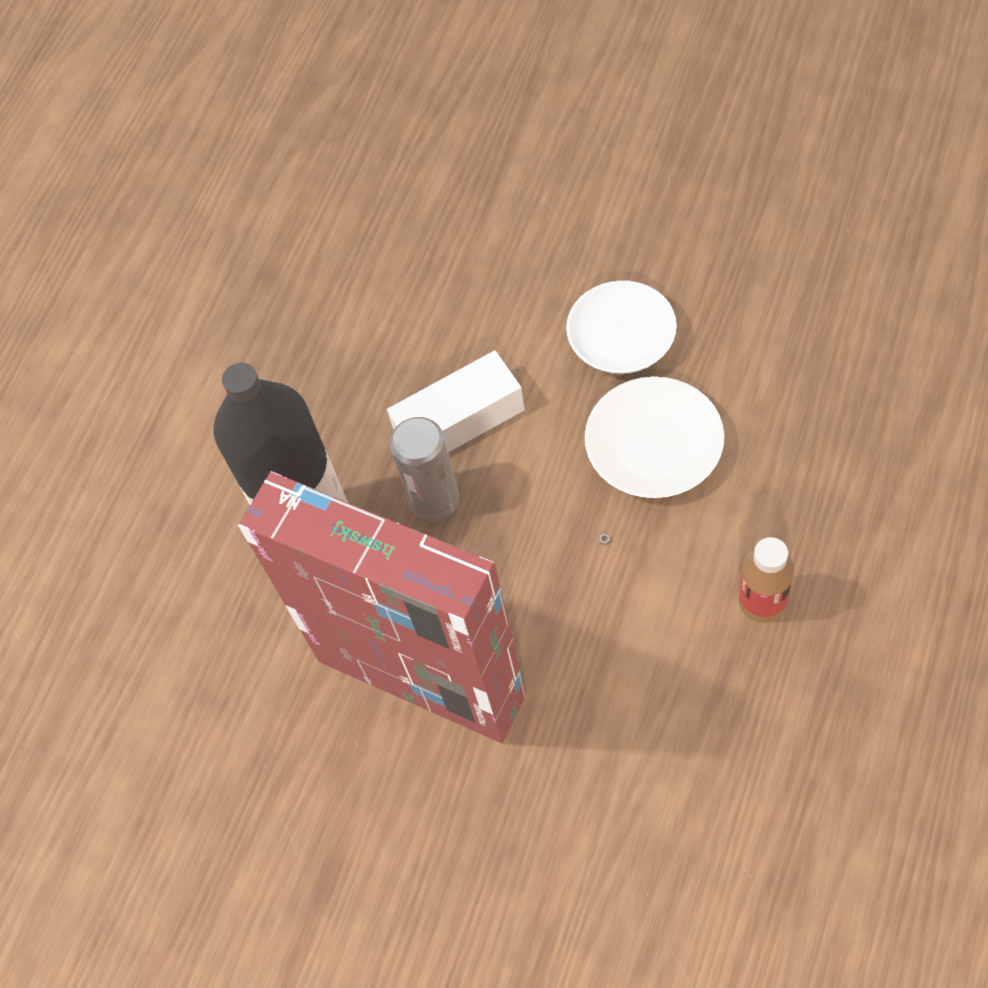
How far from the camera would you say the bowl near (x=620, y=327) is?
1.57m
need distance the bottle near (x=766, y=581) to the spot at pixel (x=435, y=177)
0.67m
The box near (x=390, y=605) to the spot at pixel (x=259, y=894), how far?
0.36m
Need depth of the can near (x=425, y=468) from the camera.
1.38m
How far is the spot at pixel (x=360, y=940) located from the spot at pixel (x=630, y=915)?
0.25m
